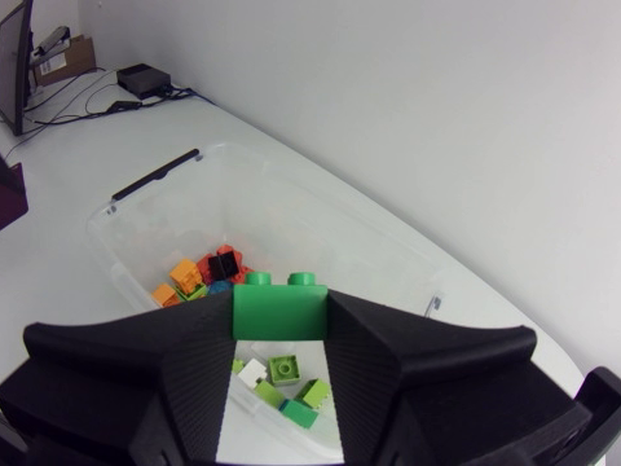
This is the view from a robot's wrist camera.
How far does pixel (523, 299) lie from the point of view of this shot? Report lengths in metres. 0.447
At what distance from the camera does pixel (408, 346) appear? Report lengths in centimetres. 4.8
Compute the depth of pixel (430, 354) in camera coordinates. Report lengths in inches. 1.7
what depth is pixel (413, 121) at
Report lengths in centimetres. 44.3
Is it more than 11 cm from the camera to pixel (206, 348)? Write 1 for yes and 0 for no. 0
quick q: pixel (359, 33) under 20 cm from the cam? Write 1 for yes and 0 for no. 0
